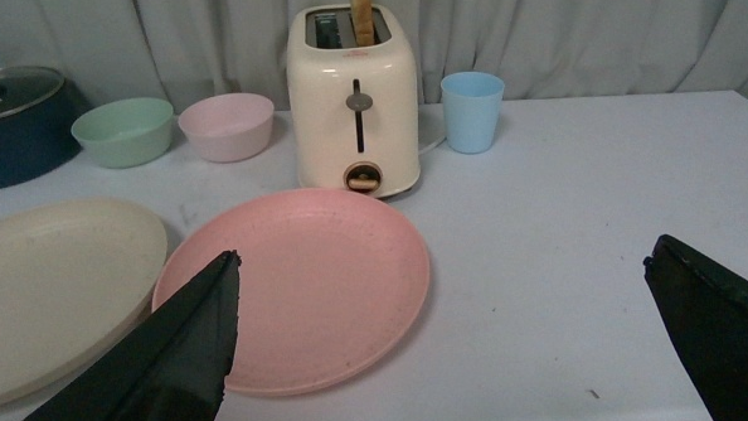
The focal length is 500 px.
To line the gripper up with the pink plate at (x=301, y=286), it should move 8.1 cm to the left and 26.5 cm down.
Depth-wise, along the approach, the pink plate at (x=301, y=286) lies in front of the fingers by 24.4 cm.
